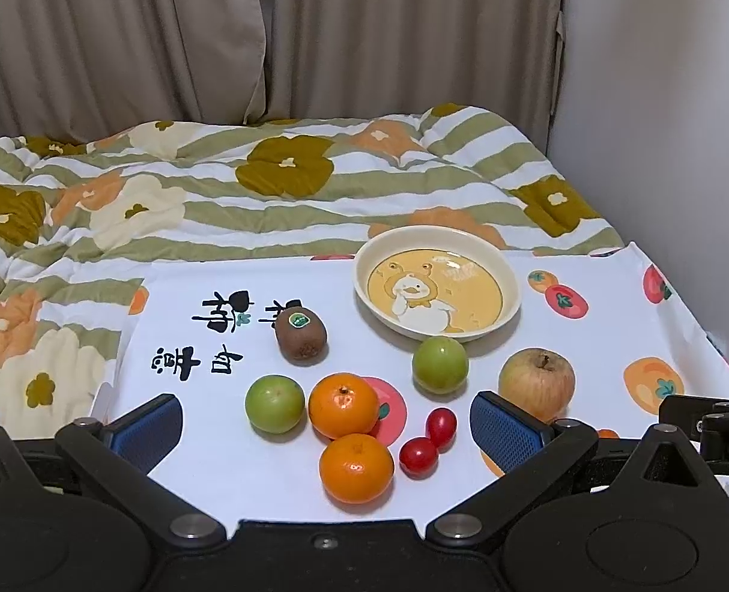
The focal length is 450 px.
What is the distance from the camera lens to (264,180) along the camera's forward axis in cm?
108.7

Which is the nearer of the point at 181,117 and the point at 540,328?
the point at 540,328

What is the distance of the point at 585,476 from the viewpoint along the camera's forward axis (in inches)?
3.52

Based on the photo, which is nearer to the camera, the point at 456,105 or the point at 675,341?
the point at 675,341

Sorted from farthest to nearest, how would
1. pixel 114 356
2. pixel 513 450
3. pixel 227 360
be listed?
pixel 114 356 → pixel 227 360 → pixel 513 450

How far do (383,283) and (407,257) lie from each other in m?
0.062

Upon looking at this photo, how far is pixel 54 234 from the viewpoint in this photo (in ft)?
2.997

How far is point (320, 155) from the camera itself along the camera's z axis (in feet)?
3.621

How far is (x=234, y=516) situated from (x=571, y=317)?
43.9 centimetres

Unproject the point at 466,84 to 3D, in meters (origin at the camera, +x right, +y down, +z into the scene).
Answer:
(0.379, -0.756, 1.460)

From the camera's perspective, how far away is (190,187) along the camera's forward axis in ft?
3.422

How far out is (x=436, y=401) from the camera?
424mm

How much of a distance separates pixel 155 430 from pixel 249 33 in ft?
4.255

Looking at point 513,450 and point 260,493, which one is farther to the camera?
point 260,493

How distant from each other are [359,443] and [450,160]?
3.551ft

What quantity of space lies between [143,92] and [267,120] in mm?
451

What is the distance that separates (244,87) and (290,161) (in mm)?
356

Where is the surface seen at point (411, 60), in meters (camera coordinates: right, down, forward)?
(0.176, -0.804, 1.383)

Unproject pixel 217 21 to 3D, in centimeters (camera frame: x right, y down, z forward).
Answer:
(-41.3, -80.8, 108.2)

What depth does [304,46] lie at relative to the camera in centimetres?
129.7

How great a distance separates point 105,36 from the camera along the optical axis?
1112 mm

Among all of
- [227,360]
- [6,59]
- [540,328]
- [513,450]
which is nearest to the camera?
[513,450]

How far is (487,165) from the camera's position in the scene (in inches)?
47.18
